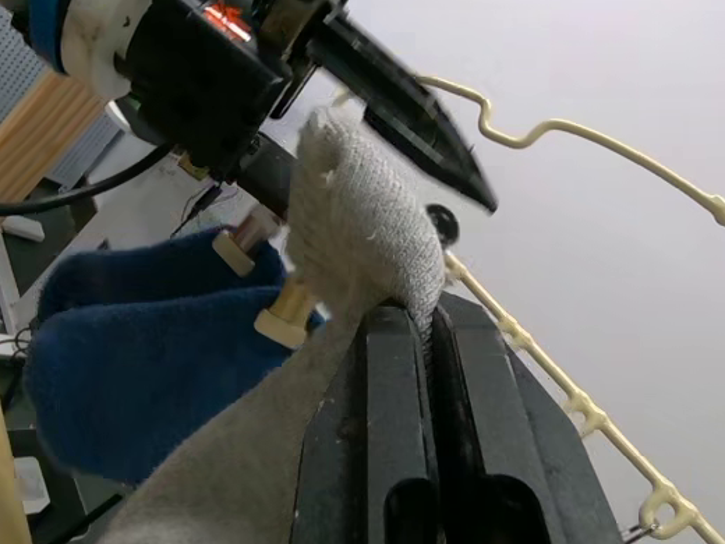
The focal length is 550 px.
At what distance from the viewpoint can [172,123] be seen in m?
0.155

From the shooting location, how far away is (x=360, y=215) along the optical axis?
0.093 metres

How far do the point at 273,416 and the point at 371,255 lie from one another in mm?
37

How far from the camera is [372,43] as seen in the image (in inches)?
5.93

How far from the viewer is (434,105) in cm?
15.5

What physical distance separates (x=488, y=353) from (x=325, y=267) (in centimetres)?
3.9

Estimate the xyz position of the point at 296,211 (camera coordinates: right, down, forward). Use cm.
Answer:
(-1.3, -1.2, 10.6)

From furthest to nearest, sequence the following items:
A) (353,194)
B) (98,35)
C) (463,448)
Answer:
(98,35) > (353,194) > (463,448)

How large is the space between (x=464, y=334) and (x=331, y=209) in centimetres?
3.4

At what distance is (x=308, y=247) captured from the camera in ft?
0.346

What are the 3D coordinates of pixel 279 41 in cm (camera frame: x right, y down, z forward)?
(-2.2, -6.2, 14.3)

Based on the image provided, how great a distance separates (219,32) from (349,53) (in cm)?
3.5

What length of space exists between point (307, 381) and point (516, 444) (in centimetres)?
4.9

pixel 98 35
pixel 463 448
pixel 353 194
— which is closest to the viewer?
pixel 463 448

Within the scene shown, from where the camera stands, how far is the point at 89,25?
0.457ft

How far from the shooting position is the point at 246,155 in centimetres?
17.5

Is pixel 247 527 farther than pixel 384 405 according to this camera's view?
Yes

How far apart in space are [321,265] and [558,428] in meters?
0.053

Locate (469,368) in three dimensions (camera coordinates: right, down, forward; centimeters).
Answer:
(1.4, 1.3, 7.1)

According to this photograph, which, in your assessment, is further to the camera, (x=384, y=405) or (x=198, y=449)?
(x=198, y=449)

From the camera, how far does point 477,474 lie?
0.202 ft

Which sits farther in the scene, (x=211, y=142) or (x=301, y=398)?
(x=211, y=142)

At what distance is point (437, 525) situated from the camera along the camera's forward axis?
0.199 ft
